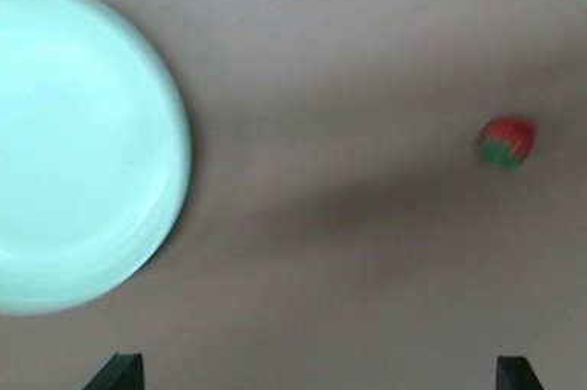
if the gripper shifts left, is it moving toward the mid-table strawberry near (504, 142)? Answer in JSON.
Answer:
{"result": false}
The plate near (17, 145) is the target. Which way does the mid-table strawberry near (504, 142) have to move in the image to reach it, right or left? Answer in JSON.
Answer:
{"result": "left"}
